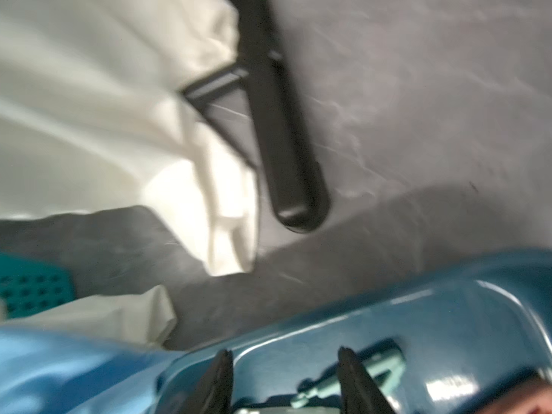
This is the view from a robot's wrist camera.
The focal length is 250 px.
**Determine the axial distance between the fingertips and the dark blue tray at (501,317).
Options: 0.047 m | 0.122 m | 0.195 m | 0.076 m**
0.047 m

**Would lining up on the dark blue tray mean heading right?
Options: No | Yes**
Yes

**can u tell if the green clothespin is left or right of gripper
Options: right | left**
right

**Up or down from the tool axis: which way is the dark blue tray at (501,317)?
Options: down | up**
down

